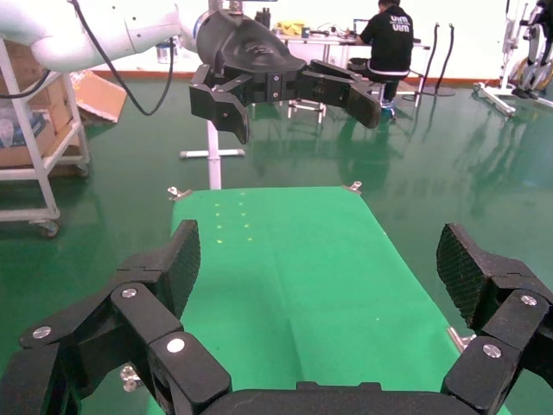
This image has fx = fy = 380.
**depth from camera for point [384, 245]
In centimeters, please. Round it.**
Point [384, 245] sits about 101cm away.

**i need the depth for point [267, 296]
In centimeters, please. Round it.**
Maybe 87cm.

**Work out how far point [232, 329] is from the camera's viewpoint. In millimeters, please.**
About 801mm.

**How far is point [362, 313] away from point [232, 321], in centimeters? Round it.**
That's roughly 29cm.

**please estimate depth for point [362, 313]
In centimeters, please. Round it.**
Point [362, 313] sits about 82cm away.

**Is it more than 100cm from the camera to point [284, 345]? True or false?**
False

